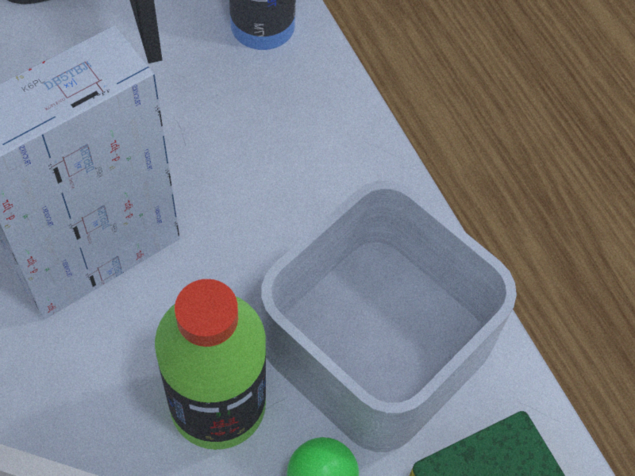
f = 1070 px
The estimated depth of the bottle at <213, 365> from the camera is 20.7 inches.
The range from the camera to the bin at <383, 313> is 26.0 inches.
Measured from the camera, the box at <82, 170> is 21.8 inches away.
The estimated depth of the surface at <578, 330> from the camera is 54.8 inches.
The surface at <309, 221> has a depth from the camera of 27.2 inches.
